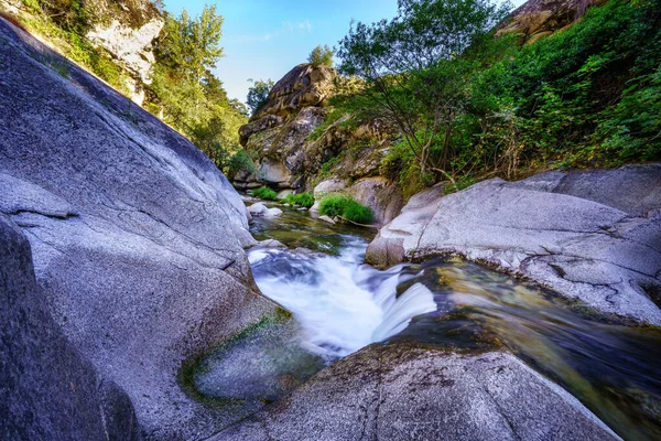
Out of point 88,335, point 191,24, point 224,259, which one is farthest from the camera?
point 191,24

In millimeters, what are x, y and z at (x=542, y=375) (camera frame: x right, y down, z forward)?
(1155, 843, 1320)

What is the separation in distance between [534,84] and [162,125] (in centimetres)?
961

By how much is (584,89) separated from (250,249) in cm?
810

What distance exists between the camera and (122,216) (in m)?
2.26

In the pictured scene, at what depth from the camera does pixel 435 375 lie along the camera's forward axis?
126 cm

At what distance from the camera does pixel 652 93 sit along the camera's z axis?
368cm

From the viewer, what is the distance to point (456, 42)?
627 centimetres

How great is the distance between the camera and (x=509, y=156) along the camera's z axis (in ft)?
18.6

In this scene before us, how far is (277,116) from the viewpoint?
2522 cm

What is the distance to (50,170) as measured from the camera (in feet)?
6.82

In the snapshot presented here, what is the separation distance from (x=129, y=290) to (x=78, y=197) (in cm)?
110

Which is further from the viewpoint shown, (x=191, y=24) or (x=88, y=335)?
(x=191, y=24)

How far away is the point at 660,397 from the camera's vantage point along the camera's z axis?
1.49 m

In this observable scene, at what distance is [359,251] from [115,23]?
16.2m

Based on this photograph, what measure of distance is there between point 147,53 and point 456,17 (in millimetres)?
16182

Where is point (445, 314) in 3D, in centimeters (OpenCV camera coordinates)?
(99, 81, 209)

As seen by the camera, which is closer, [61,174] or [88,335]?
[88,335]

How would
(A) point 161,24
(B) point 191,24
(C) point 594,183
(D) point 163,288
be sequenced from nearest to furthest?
(D) point 163,288 → (C) point 594,183 → (A) point 161,24 → (B) point 191,24

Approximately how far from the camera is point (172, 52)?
59.4 ft

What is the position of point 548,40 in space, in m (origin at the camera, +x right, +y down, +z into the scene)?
(6.69, -5.54, 7.45)

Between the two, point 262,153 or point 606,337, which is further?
point 262,153

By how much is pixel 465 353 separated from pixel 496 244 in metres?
2.94
